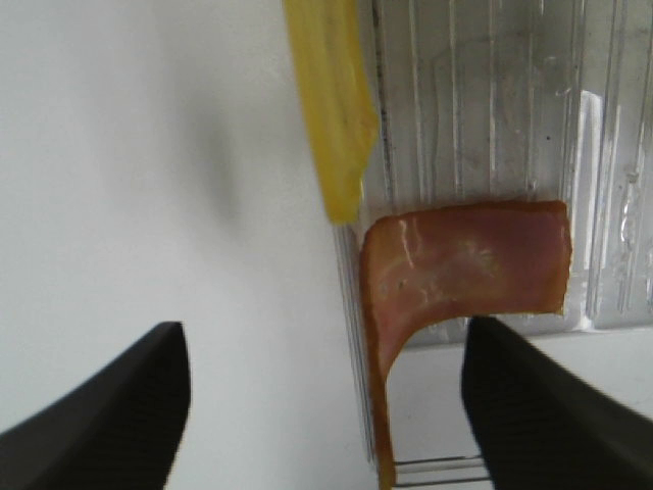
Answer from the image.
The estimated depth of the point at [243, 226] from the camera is 16.8 centimetres.
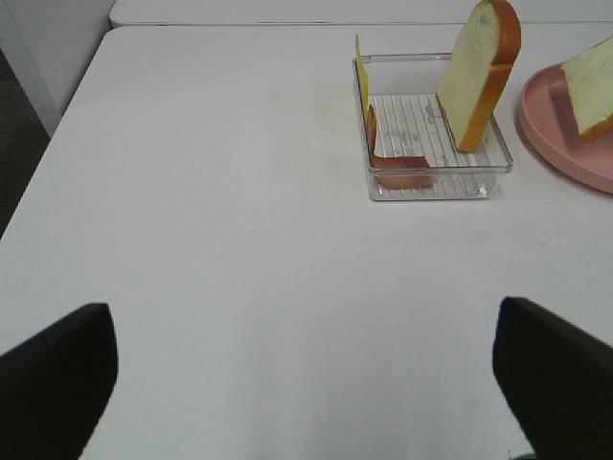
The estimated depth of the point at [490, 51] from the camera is 44.3 centimetres.
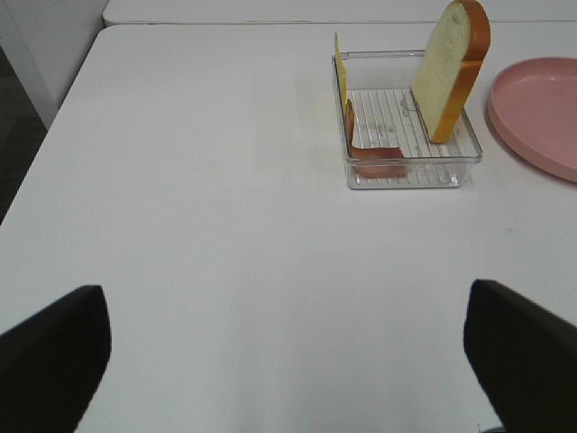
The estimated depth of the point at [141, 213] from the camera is 44.7 centimetres.
